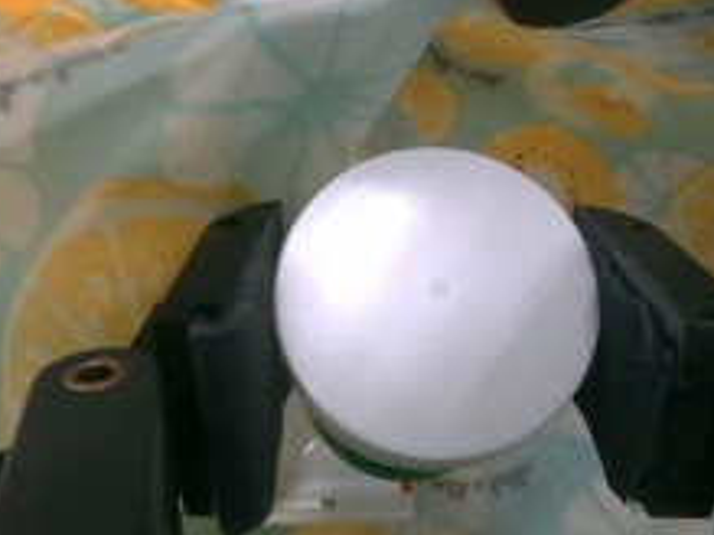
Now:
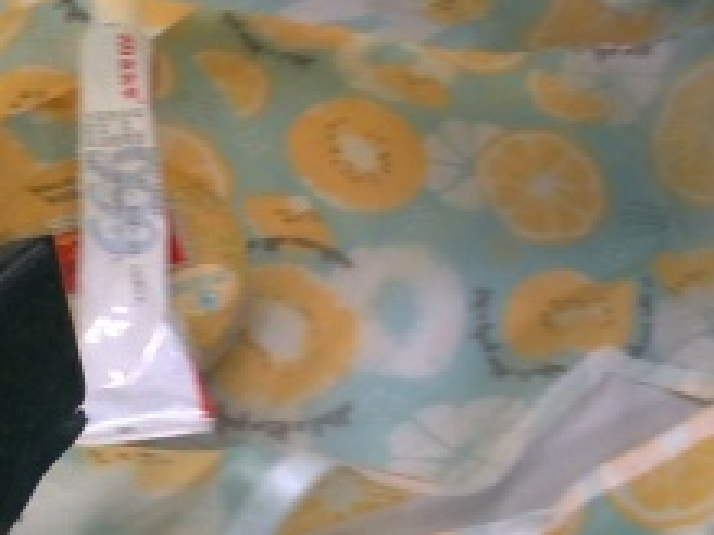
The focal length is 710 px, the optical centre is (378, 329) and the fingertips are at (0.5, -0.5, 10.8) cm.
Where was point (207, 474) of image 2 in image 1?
out of view
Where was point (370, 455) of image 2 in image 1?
[546, 524]
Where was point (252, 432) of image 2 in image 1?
[435, 487]
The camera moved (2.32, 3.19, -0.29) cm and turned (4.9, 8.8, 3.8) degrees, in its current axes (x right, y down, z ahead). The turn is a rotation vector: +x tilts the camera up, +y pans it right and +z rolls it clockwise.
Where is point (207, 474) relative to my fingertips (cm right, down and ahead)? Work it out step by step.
In image 1: out of view, so can't triangulate
Depth ≈ 13.1 cm
Right of the camera = (x − centre x) × depth / focal length = (207 − 378) × 13.1 / 710 = -3.2 cm
Down from the camera = (y − centre y) × depth / focal length = (474 − 329) × 13.1 / 710 = 2.7 cm
From the fingertips = (right, down, depth) − fingertips = (-3.2, 2.7, 13.1) − (0.5, -0.5, 10.8) = (-3.7, 3.2, 2.3) cm
Between the fingers? no
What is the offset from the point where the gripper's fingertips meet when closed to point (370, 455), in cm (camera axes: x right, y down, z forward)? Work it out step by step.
In image 1: (546, 524)
Lens distortion: small
Corrected for the turn = (546, 524) rotated by (-4.9, -8.8, -3.8) degrees = (451, 577)
Parallax in y = 577 − 455 = 122 px
Pixels from centre = 577 − 329 = 248 px
Depth = (focal length × move down − pixels from centre × move ahead) / parallax = (710 × 3.19 − 248 × (-0.29)) / 122 = (2264.9 − (-71.92)) / 122 = 2336.82 / 122 = 19.2 cm
Right of the camera = (x − centre x) × depth / focal length = (370 − 378) × 19.2 / 710 = -0.2 cm
Down from the camera = (y − centre y) × depth / focal length = (455 − 329) × 19.2 / 710 = 3.4 cm
From the fingertips = (right, down, depth) − fingertips = (-0.2, 3.4, 19.2) − (0.5, -0.5, 10.8) = (-0.7, 3.9, 8.4) cm
Between the fingers? no
